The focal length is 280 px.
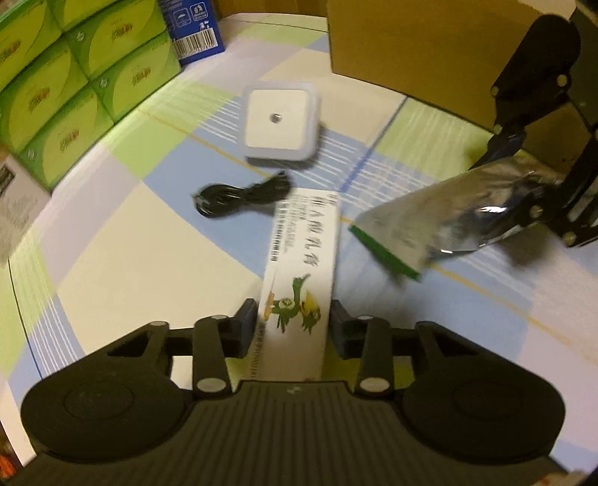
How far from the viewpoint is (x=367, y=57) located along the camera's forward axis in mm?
245

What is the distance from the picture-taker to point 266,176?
22.4 cm

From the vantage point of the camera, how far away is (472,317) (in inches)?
5.93

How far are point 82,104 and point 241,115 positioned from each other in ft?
0.770

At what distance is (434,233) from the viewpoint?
0.145 metres

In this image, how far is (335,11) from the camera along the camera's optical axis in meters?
0.214

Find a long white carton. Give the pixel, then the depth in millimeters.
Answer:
[302, 272], 157 millimeters

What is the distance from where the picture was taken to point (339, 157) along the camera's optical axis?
0.225m

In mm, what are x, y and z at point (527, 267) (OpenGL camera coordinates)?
(179, -23, -157)

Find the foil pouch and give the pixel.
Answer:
(448, 221)

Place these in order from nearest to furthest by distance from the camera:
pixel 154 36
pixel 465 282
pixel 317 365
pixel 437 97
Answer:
pixel 317 365 → pixel 465 282 → pixel 437 97 → pixel 154 36

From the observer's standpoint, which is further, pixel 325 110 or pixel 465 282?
pixel 325 110

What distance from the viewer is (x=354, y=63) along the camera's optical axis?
0.860 feet

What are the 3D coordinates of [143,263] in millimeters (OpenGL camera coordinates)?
(-119, -20, -198)

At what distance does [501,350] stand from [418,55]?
0.261 metres

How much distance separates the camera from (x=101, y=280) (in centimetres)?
19.5

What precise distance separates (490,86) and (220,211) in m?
0.267

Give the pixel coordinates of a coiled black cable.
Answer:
[239, 196]

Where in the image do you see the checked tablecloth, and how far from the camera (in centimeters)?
(123, 239), 21.2 centimeters

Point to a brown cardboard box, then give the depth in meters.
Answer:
[429,49], 0.194 meters

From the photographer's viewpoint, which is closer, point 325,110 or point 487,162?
point 487,162

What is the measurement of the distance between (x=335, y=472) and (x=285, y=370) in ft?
0.346

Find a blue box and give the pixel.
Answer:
[194, 29]
